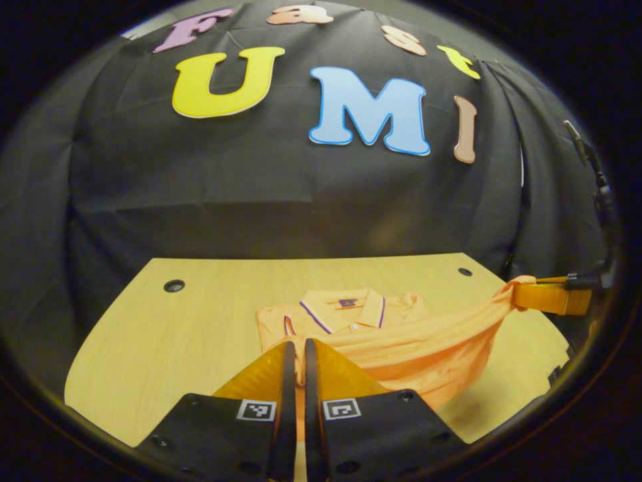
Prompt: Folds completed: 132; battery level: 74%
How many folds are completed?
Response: 132 folds

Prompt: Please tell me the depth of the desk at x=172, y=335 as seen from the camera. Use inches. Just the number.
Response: 11.2

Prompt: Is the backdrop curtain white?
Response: Black

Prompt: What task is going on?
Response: Two grippers seem to be folding a shirt on a table.

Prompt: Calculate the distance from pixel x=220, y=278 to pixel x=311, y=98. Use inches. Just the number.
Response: 23.2

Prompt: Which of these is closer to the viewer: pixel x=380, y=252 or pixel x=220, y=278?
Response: pixel x=220, y=278

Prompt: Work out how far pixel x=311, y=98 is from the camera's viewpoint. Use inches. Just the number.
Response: 17.9

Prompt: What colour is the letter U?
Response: Yellow

